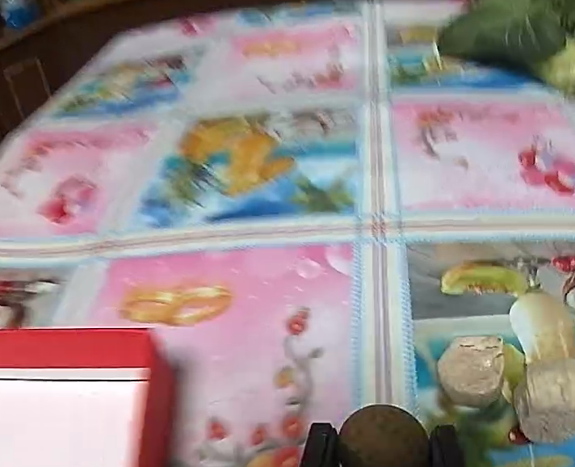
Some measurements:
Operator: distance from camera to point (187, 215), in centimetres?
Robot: 26
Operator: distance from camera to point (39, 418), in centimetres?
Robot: 17
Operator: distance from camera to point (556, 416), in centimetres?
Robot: 12
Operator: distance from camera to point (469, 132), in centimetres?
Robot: 29
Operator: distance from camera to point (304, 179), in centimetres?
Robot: 27
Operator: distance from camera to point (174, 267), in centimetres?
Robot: 23
